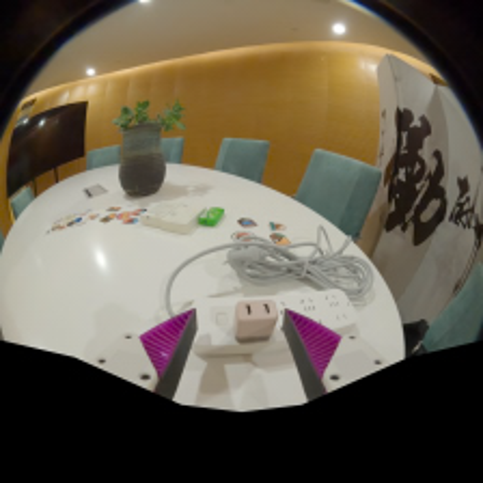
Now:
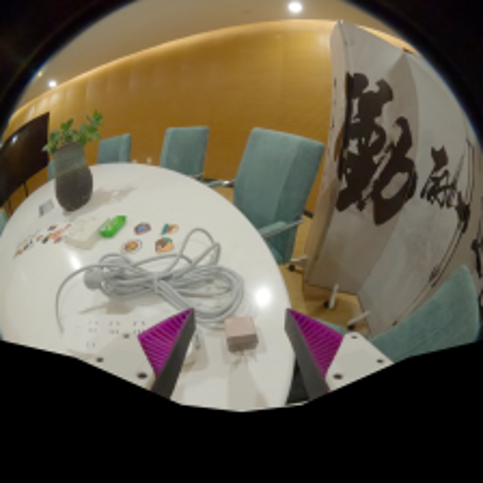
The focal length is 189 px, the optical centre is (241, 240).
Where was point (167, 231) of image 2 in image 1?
[275, 228]
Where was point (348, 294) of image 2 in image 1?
hidden
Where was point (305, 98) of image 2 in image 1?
[348, 123]
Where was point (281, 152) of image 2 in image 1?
[344, 173]
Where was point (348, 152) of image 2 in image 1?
[397, 179]
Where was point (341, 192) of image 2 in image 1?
[390, 215]
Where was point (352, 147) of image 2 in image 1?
[401, 175]
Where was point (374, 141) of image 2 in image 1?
[417, 170]
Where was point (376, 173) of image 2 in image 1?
[417, 199]
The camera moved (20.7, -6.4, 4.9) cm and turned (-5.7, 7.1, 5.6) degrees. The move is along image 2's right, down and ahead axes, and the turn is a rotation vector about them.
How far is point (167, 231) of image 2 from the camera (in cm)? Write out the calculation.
Match in image 1: (275, 228)
Lens distortion: too large to triangulate
Depth: about 44.6 cm
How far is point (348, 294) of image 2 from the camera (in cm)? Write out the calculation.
Match in image 1: hidden, so can't triangulate
Depth: about 121.2 cm
